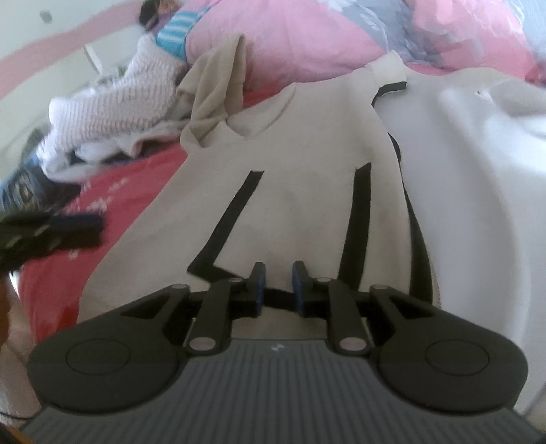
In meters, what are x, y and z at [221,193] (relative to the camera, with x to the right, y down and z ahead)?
(-0.046, -0.020, 0.207)

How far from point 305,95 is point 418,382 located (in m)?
0.340

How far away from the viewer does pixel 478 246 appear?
10.7 centimetres

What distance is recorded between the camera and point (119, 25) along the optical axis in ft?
2.592

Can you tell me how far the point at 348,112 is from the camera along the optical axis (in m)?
0.239

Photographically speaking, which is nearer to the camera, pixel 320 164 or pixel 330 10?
pixel 320 164

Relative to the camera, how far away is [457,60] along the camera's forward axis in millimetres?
281

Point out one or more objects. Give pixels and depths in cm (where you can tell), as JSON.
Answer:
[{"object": "white garment", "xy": [478, 191]}, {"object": "white knitted blanket", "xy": [113, 113], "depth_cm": 35.7}]

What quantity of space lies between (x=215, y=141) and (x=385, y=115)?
20.5 cm

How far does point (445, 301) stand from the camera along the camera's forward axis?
0.095 meters

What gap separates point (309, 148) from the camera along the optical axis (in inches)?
8.66

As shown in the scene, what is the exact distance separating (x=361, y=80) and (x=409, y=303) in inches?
11.97

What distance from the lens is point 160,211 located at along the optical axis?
0.205 m

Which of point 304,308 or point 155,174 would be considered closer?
point 304,308

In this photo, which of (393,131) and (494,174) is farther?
(393,131)

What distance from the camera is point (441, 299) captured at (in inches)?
3.76

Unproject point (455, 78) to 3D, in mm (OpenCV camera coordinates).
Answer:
(233, -181, 236)

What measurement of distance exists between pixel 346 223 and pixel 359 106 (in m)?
0.149
